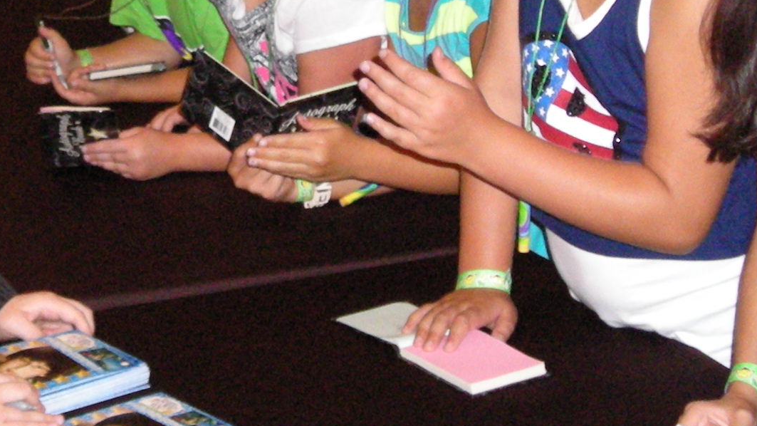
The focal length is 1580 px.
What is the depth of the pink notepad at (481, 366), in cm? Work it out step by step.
Edge pixels: (400, 346), (545, 372)
Real size ≈ 15.9 cm
Size in pixels = √((545 - 400)² + (372 - 346)²) = 147 px
Distance = focal length × real size / size in pixels = 1580 × 15.9 / 147 = 170.9 cm
